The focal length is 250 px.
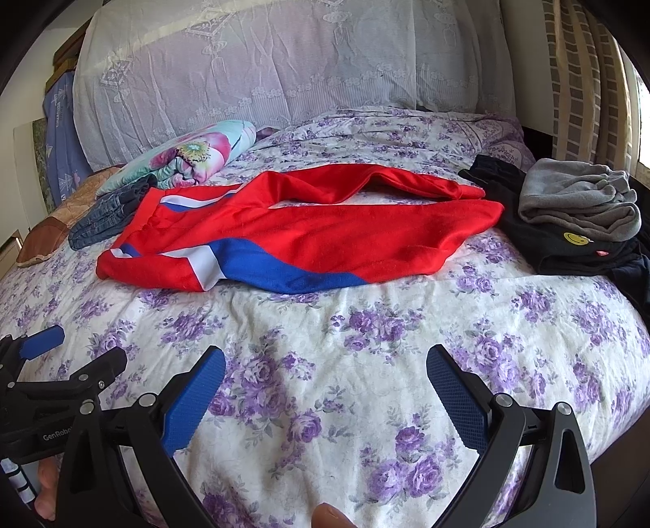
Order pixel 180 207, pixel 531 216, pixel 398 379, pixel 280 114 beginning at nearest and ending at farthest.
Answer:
pixel 398 379 → pixel 531 216 → pixel 180 207 → pixel 280 114

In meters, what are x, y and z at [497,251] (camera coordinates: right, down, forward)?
(0.206, -0.032, 0.250)

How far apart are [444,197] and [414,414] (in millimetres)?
329

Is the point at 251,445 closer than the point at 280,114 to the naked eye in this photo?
Yes

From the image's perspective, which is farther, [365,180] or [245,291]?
[365,180]

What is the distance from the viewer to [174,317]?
20.5 centimetres

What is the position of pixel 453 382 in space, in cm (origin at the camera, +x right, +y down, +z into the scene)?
(4.9, 4.0, 8.1)

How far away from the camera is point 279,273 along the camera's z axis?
230 mm

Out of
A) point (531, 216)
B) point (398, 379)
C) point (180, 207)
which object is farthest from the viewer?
point (180, 207)

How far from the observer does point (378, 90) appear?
25.61 inches

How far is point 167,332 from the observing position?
0.619 ft

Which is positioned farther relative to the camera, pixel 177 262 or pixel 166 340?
pixel 177 262

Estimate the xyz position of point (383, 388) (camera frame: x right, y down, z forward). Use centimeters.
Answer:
(3.4, 6.7, 13.8)

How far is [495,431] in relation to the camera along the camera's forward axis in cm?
5.0

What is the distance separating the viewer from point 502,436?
4.6cm

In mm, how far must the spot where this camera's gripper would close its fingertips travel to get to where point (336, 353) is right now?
34

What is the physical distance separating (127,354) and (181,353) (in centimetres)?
6.5

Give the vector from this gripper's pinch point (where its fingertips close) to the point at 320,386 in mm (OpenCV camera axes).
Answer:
(-4, 30, 14)

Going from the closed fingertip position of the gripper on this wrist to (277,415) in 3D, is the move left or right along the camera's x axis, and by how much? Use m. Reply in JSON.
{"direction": "left", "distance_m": 0.030}

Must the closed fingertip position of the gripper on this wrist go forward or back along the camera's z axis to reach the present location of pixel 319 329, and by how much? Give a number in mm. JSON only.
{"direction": "forward", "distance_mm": 48}

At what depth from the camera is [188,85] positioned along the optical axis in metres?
0.619

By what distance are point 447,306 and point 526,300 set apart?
0.302 feet

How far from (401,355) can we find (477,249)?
0.182 meters

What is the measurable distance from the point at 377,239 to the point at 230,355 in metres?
0.187

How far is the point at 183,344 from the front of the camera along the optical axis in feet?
0.586

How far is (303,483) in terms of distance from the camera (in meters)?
0.096

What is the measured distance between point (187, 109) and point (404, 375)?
106.4 cm
